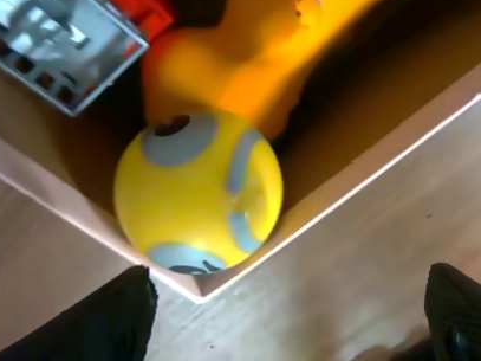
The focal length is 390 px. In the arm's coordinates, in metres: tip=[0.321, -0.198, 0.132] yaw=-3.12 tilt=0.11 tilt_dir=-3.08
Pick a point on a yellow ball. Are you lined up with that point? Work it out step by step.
Yellow ball: pixel (197, 189)
Going straight down, the gripper lands at: (277, 198)
Offset right in the picture ≈ -0.025 m
Offset up in the picture ≈ 0.010 m
Picture right, in the arm's axes = (cos(yaw), sin(yaw)) = (cos(-3.12), sin(-3.12)) = (-1.000, -0.022)
Picture up, in the arm's axes = (-sin(yaw), cos(yaw)) = (0.022, -1.000)
Move = offset right × picture right + offset up × picture up = -0.025 × (-1.000, -0.022) + 0.010 × (0.022, -1.000) = (0.025, -0.009) m
Target = tip + move = (0.321, -0.198) + (0.025, -0.009) = (0.346, -0.207) m
Length of the move = √(0.025² + (-0.009)²) = 0.027 m
Lined up (within 0.02 m)? 0.027 ≥ 0.02, so no
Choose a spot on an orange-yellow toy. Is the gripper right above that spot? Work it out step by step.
Orange-yellow toy: pixel (292, 30)
Going straight down, the gripper lands at: (277, 198)
Offset right in the picture ≈ 0.008 m
Offset up in the picture ≈ 0.051 m
Picture right, in the arm's axes = (cos(yaw), sin(yaw)) = (cos(-3.12), sin(-3.12)) = (-1.000, -0.022)
Picture up, in the arm's axes = (-sin(yaw), cos(yaw)) = (0.022, -1.000)
Move = offset right × picture right + offset up × picture up = 0.008 × (-1.000, -0.022) + 0.051 × (0.022, -1.000) = (-0.007, -0.051) m
Target = tip + move = (0.321, -0.198) + (-0.007, -0.051) = (0.314, -0.249) m
Length of the move = √((-0.007)² + (-0.051)²) = 0.051 m
Lined up (within 0.02 m)? 0.051 ≥ 0.02, so no
